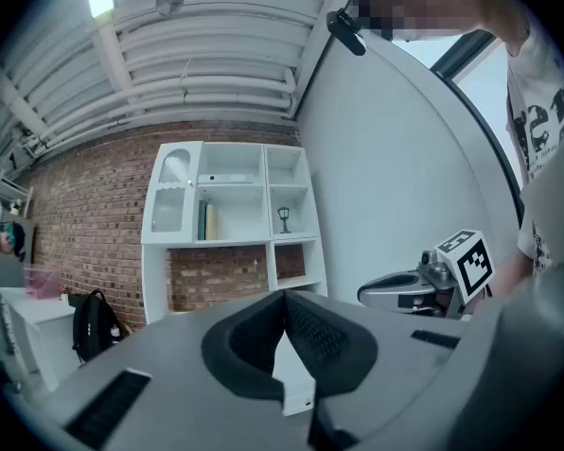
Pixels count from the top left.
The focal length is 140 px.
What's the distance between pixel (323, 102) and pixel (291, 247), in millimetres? 1353
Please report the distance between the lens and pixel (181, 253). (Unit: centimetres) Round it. 92
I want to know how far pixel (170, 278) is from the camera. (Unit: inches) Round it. 34
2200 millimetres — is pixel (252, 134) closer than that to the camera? yes
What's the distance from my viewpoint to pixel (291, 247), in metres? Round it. 1.12
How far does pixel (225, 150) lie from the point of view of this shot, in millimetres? 899
